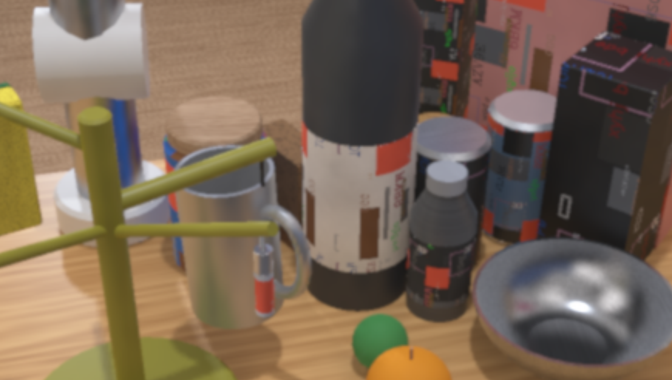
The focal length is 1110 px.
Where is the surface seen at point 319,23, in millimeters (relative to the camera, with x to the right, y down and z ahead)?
(-12, -115, 776)

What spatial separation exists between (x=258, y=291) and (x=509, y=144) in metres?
0.369

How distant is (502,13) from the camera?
943 millimetres

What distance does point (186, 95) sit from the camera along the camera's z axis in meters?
2.870

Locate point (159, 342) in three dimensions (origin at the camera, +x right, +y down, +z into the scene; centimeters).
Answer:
(-13.4, 11.6, 83.9)

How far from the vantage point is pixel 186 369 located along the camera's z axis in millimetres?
814

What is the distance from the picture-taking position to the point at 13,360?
84.1cm

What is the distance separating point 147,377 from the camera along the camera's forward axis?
806mm

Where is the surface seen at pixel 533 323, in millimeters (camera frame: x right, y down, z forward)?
(156, 106, 876)

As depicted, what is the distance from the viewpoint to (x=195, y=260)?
0.771 m

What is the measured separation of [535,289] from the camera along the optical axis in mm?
892

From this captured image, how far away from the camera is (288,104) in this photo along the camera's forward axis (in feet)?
9.294

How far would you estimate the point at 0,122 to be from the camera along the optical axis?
0.661 metres

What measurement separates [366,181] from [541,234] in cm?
19.1
